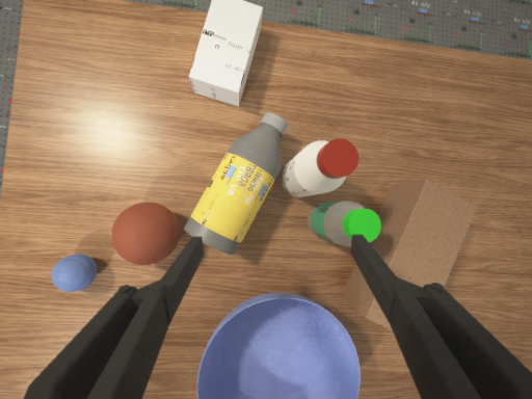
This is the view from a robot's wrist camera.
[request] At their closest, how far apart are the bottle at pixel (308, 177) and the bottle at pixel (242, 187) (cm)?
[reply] 0.6
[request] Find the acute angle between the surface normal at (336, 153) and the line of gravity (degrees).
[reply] 0
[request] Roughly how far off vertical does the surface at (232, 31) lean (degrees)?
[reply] 90
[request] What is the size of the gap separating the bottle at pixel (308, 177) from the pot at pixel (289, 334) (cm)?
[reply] 10.6
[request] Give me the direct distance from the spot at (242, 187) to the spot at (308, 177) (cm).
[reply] 6.9
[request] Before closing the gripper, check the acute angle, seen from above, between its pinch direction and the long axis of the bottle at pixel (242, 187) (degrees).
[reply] 61
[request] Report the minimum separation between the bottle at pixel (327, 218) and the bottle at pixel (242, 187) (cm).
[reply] 6.1
